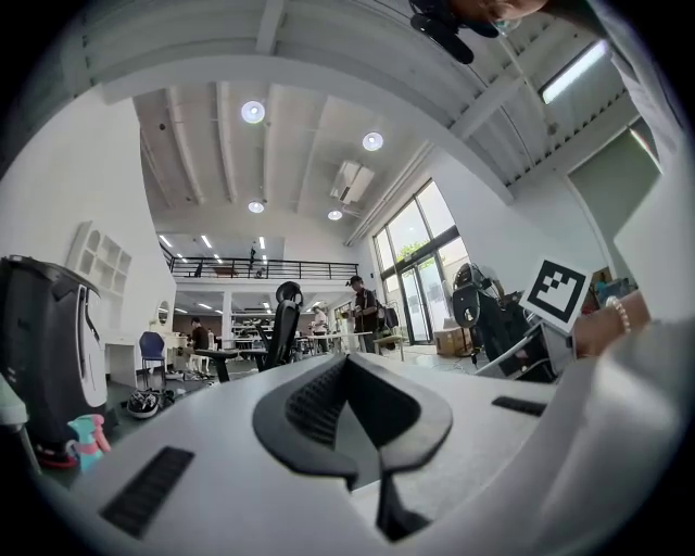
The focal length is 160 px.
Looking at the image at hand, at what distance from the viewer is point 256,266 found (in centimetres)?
597.0

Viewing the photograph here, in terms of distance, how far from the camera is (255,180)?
515.6 cm

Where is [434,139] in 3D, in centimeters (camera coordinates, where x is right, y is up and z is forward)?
(87.7, 133.4, 122.2)

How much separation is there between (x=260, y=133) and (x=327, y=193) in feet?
10.570

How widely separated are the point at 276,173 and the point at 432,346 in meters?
7.400

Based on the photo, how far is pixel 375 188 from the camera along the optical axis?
5.797m

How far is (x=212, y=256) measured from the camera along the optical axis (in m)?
5.804

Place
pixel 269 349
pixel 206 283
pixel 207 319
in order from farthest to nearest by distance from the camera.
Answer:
pixel 207 319, pixel 206 283, pixel 269 349

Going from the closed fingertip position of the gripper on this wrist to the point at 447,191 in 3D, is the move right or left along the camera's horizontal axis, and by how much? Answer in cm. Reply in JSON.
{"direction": "right", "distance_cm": 246.4}

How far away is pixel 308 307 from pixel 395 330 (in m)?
4.117

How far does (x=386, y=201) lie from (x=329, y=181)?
7.233 ft

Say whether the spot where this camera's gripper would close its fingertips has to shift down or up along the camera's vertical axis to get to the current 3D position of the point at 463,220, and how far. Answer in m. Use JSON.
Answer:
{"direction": "up", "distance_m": 1.234}

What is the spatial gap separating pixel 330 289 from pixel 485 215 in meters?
5.562

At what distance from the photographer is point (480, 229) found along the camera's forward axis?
2.710 meters

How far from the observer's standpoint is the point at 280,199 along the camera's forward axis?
240.68 inches

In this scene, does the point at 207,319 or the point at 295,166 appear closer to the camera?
the point at 295,166

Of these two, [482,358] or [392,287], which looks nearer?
[482,358]

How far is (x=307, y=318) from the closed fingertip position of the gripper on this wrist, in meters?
7.794

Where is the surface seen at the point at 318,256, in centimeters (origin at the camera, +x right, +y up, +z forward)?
(-117.8, 76.6, 698.3)

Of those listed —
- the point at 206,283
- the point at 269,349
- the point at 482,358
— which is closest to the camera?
the point at 269,349

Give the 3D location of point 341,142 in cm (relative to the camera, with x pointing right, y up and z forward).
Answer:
(-13.4, 399.9, 417.3)

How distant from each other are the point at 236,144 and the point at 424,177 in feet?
19.215

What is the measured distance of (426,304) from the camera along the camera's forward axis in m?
4.489

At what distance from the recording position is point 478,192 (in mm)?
2661

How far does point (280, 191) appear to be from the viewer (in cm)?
576.5

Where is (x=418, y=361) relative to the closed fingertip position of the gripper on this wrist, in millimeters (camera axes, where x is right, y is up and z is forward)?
(1459, -1701, 2813)

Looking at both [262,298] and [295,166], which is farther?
[262,298]
